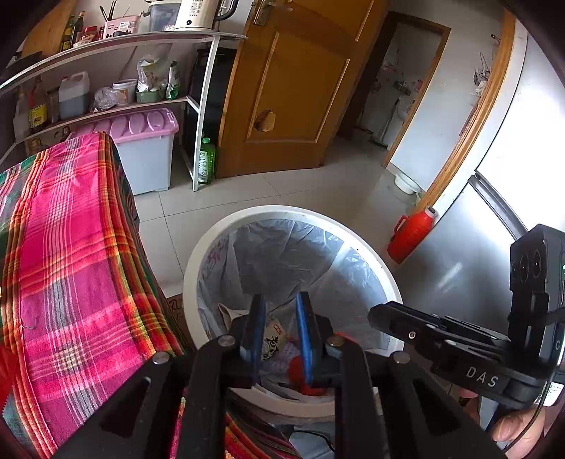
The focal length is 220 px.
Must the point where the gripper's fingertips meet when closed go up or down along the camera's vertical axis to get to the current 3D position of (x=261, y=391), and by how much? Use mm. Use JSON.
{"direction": "down", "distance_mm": 74}

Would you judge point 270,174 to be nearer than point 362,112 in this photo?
Yes

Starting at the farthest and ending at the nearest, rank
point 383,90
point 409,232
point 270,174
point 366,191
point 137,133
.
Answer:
point 383,90 > point 366,191 > point 270,174 > point 409,232 > point 137,133

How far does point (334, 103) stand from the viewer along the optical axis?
3.562 ft

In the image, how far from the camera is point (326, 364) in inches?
2.73

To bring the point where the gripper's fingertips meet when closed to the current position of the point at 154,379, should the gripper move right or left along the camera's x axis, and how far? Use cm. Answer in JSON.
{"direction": "left", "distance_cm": 4.2}

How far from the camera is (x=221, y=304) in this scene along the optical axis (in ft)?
0.922

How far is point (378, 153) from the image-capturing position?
249.3 cm

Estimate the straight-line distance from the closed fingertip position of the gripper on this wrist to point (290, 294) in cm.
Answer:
24.7

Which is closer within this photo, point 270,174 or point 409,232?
point 409,232

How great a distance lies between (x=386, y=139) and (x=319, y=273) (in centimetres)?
353.7

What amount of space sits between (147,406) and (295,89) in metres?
1.181

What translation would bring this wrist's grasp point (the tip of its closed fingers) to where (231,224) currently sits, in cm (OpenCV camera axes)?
(-5.2, -5.5, 10.1)

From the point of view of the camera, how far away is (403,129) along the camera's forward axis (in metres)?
1.782

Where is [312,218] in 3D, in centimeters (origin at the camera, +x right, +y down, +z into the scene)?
(4.5, -3.3, 28.8)

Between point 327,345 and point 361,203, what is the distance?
1.432 m

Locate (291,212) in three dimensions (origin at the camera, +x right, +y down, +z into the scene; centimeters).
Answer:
(1.5, -4.0, 27.9)

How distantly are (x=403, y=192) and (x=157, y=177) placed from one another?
2057 millimetres

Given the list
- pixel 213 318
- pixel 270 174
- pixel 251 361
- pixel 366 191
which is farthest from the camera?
pixel 366 191

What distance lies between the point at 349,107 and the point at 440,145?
115.9 cm

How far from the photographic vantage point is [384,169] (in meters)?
2.098

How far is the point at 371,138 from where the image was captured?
2.712 meters

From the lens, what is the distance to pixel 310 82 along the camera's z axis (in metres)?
0.892

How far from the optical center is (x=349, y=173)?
5.403 ft

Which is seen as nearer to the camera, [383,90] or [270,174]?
[270,174]

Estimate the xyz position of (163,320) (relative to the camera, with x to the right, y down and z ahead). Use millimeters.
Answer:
(-73, 49, 117)

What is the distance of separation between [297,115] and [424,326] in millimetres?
1183
